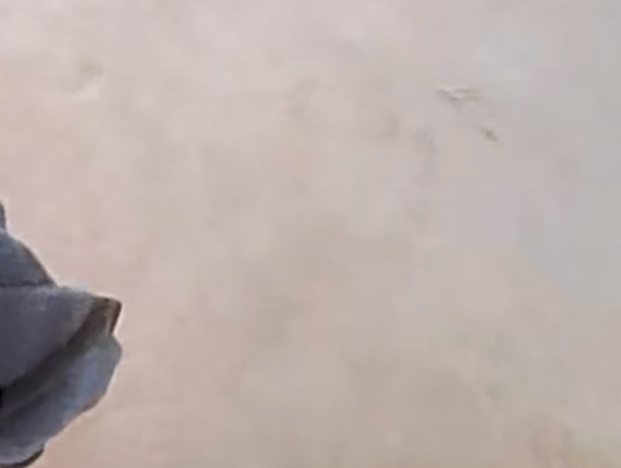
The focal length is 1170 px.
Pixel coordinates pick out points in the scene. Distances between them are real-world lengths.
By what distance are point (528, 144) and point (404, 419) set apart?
0.412m

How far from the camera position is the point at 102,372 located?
17.64 inches

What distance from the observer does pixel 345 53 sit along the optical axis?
5.058ft

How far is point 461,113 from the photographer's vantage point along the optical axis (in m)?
1.570

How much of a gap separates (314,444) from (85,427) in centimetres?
27.0

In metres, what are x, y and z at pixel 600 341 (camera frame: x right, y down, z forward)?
(0.363, 0.134, 1.526)

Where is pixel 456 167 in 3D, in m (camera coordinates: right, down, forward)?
(0.190, -0.087, 1.561)

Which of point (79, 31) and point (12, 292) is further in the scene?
point (79, 31)

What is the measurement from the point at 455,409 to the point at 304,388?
18.6 cm

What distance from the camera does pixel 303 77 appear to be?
1.538m

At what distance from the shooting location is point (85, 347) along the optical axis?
438mm

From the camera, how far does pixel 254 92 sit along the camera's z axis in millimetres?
1536

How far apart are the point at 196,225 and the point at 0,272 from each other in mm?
1036

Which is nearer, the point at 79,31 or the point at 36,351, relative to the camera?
the point at 36,351

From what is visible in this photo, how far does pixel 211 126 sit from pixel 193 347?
0.307 metres

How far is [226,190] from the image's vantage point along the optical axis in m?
1.456

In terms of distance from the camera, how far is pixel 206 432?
139.4 cm

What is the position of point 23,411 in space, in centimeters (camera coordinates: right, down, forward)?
(-10.6, 6.6, 42.9)

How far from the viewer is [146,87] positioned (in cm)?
153.7

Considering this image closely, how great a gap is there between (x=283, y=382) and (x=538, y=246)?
0.393 meters

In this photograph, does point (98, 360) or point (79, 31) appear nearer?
point (98, 360)
